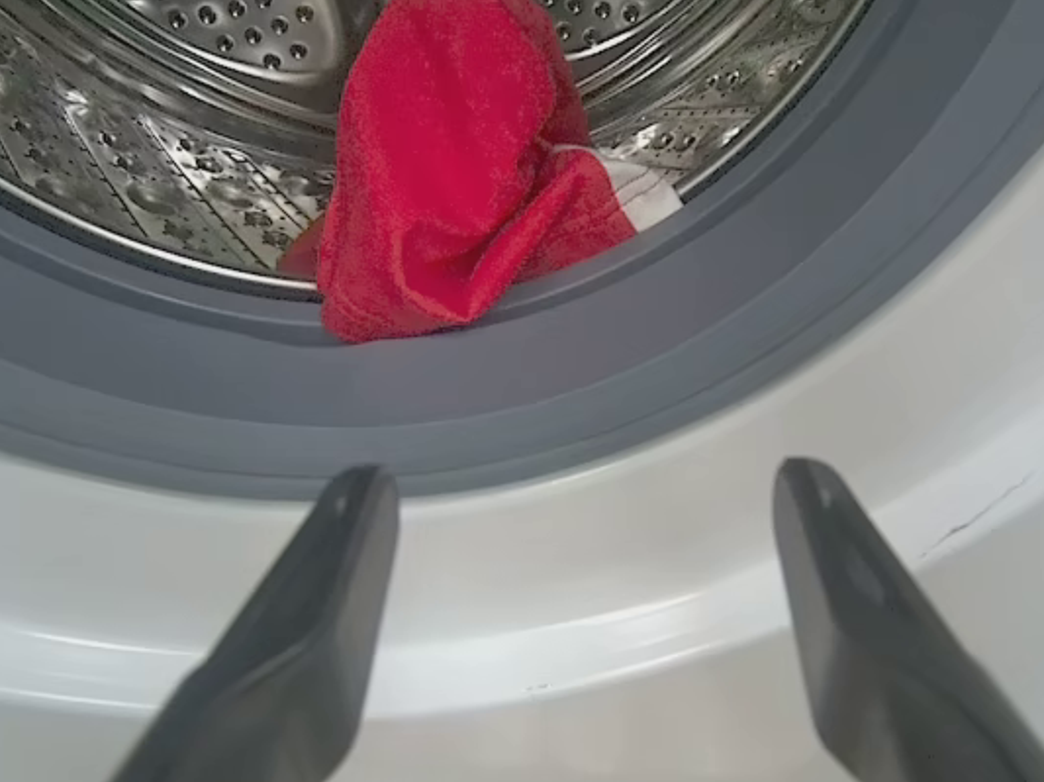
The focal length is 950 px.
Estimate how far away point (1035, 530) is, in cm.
29.1
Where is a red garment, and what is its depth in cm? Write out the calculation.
Pixel: (474, 202)
Opposite edges: (364, 48), (497, 297)
Apparent size = sqrt((497 - 364)^2 + (297 - 48)^2) = 282 px
Actual size ≈ 8.7 cm
Depth = focal length * actual size / apparent size = 950 * 8.7 / 282 = 29.3 cm
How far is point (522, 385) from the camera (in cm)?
26.4
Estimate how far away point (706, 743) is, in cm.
35.7
